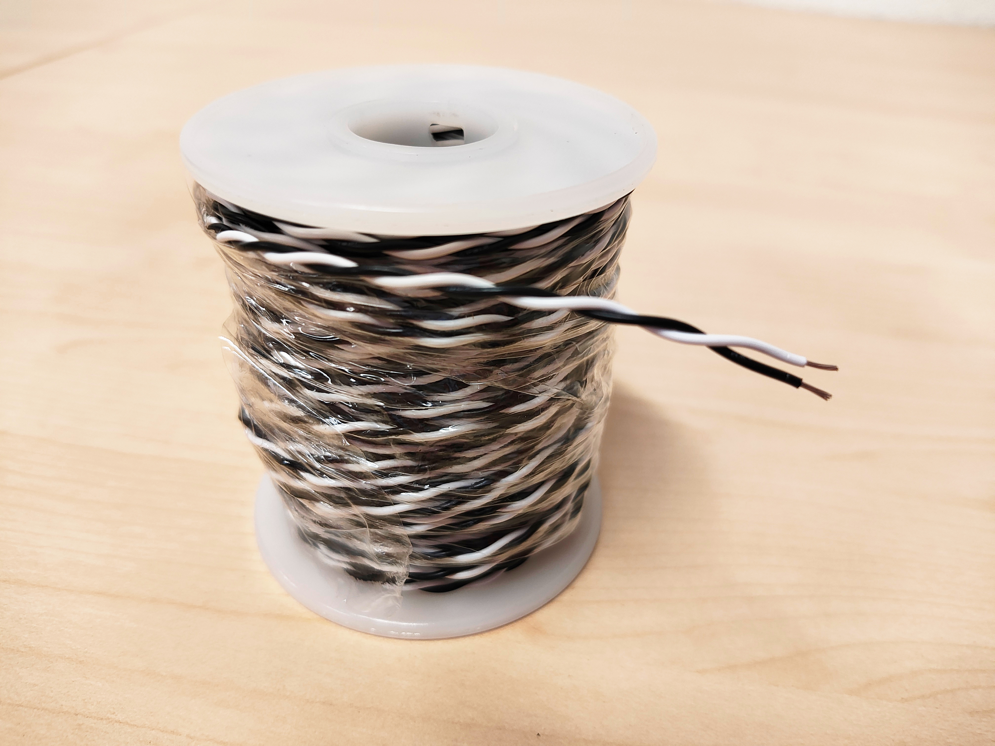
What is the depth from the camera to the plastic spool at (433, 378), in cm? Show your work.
Opposite edges: (415, 64), (415, 638)
Real size across the view ≈ 10.5 cm
Apparent size = 638 - 64 = 574 px
Focal length ≈ 720 px
Distance from the camera = focal length * real size / apparent size = 720 * 10.5 / 574 = 13.2 cm
